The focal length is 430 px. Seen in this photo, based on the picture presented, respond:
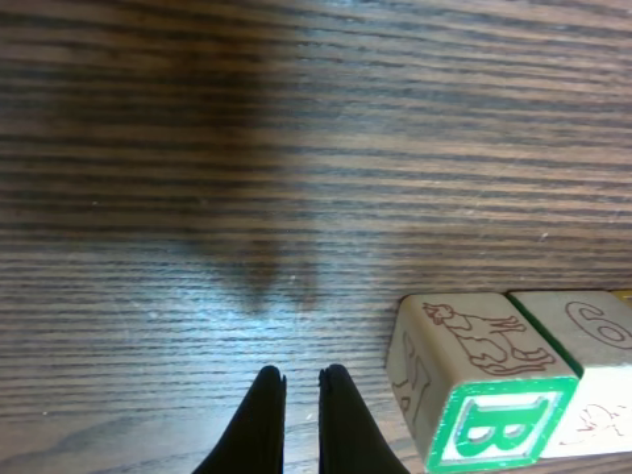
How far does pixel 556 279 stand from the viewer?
0.388 ft

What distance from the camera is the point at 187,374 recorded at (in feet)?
0.368

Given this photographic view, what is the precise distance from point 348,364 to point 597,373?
0.058 meters

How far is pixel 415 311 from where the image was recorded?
108 mm

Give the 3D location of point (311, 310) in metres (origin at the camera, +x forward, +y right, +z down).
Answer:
(0.109, -0.001, 0.019)

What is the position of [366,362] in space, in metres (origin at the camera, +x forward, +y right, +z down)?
(0.121, 0.014, 0.035)

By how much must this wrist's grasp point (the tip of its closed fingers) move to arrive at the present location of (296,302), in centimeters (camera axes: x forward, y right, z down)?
(1.2, 0.0, -1.8)

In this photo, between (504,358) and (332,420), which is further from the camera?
(504,358)

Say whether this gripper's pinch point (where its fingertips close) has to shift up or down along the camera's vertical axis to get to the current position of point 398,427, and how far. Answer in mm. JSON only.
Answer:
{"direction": "down", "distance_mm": 27}

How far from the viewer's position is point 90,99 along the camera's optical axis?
0.253 ft

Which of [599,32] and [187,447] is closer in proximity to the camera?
[599,32]

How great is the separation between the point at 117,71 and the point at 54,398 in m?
0.086

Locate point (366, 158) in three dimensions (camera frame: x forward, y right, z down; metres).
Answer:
(0.092, 0.011, -0.017)

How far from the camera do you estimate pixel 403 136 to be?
0.300 feet

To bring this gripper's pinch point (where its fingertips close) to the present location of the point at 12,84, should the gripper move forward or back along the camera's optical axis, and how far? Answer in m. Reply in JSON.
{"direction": "back", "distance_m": 0.021}

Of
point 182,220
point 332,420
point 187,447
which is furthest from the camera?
point 187,447

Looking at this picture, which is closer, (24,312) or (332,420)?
(332,420)

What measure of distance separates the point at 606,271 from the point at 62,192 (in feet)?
0.450

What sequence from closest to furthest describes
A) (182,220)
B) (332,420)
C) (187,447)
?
(332,420), (182,220), (187,447)

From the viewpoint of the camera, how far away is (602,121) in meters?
0.098

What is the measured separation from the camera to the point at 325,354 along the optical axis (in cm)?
11.7

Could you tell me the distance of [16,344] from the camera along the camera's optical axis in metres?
0.099

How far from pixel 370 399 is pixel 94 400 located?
7.8 cm

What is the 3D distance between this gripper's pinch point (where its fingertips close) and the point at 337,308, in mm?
24

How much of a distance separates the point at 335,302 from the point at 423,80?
0.055 metres

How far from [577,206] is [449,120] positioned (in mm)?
43

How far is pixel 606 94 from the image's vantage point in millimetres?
95
